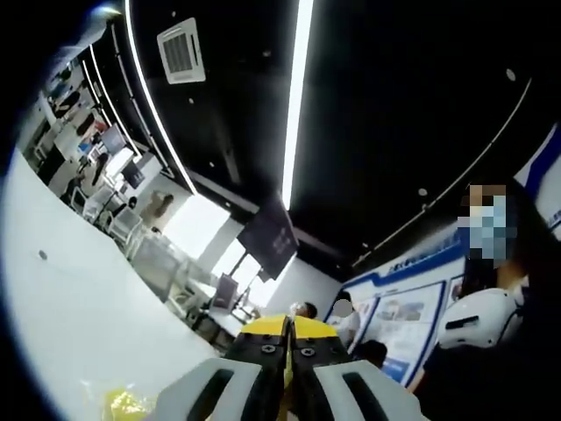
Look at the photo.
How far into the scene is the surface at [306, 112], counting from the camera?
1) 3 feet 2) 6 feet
2
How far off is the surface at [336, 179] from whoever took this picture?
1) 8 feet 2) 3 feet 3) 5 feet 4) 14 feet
1
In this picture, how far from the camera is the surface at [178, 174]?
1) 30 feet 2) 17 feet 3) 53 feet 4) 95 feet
2
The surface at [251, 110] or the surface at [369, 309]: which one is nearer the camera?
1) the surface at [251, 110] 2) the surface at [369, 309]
1
